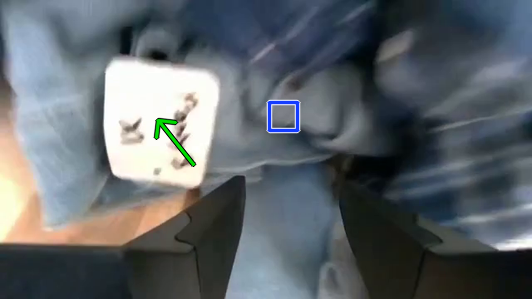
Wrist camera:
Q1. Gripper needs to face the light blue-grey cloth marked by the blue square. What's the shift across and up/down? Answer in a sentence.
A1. Lining the jaws up with the light blue-grey cloth marked by the blue square requires a translation of 0.2 centimetres to the left and 2.9 centimetres up.

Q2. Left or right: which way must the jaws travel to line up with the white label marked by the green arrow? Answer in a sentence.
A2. To grasp the white label marked by the green arrow, the jaws have to slide left.

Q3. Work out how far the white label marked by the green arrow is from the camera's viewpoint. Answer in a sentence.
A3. Looking through the camera, the white label marked by the green arrow is about 9.4 centimetres away.

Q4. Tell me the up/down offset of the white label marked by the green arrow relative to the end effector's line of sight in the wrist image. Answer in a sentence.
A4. The tool-frame vertical offset from the gripper line to the white label marked by the green arrow comes out to 3.2 centimetres up.

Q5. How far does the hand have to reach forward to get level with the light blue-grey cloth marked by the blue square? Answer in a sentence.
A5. Only counting the approach direction, the light blue-grey cloth marked by the blue square is forward of the fingertip plane by 1.7 centimetres.

